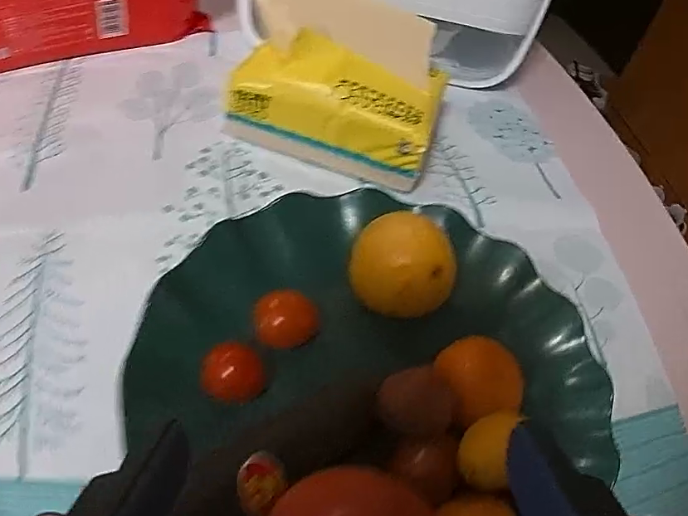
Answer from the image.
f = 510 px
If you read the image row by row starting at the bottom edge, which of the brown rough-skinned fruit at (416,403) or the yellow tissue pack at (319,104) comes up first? the brown rough-skinned fruit
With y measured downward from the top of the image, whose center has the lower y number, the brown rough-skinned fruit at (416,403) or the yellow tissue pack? the yellow tissue pack
